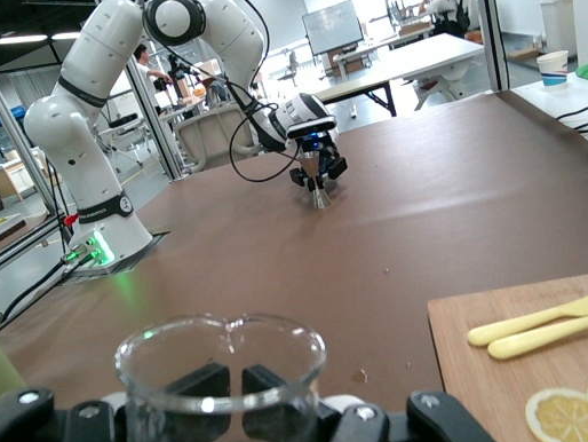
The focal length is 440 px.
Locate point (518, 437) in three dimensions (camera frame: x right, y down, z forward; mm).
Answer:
(169, 163, 344)

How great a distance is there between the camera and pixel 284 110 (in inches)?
42.67

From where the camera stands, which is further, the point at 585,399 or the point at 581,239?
the point at 581,239

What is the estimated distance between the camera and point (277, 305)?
65.0cm

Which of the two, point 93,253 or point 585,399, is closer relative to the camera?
point 585,399

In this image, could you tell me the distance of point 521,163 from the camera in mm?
842

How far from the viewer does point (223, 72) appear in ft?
3.439

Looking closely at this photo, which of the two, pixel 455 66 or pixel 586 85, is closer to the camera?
pixel 586 85

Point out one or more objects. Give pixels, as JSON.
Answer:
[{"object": "glass", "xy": [220, 386]}]

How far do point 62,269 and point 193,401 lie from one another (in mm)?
1171

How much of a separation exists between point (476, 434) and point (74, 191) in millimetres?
1013

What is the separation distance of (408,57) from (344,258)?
2.613m

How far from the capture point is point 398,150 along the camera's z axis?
1.153 metres

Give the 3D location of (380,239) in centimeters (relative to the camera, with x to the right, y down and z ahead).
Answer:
(14.1, 3.1, 73.7)

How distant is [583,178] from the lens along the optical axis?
28.19 inches

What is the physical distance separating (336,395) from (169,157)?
1.380m

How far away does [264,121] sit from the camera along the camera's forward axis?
108.4 cm

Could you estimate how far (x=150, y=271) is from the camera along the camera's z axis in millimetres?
916
